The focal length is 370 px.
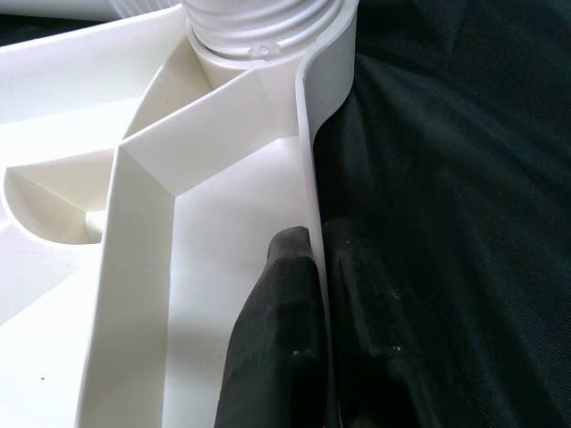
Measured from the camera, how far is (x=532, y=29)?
5.17 inches

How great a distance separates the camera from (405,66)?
13.4cm

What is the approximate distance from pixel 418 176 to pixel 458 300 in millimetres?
40

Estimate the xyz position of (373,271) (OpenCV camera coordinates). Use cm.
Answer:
(1.7, 1.1, 7.0)

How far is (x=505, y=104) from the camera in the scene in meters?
0.122

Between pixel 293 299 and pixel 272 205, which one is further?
pixel 272 205

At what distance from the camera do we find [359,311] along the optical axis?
0.202 ft

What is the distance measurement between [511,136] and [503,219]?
0.031 m

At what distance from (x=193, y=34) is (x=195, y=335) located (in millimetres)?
105

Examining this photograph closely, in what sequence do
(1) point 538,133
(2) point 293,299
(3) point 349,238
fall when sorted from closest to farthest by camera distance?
(2) point 293,299 < (3) point 349,238 < (1) point 538,133

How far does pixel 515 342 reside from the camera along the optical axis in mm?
93

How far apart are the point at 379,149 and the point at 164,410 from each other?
10.7 centimetres

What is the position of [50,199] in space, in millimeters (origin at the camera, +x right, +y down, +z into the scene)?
(-90, -5, 143)

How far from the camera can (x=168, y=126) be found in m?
0.127

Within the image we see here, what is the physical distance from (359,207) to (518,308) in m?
0.051

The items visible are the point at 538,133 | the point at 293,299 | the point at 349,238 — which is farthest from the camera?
the point at 538,133

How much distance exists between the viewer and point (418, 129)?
12.4 centimetres

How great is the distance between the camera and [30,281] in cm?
14.2

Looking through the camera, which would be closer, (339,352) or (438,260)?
(339,352)

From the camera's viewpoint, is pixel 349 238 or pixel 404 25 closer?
pixel 349 238

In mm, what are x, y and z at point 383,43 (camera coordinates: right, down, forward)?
(37, -64, 139)

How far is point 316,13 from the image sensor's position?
0.392ft

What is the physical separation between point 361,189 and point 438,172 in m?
0.024
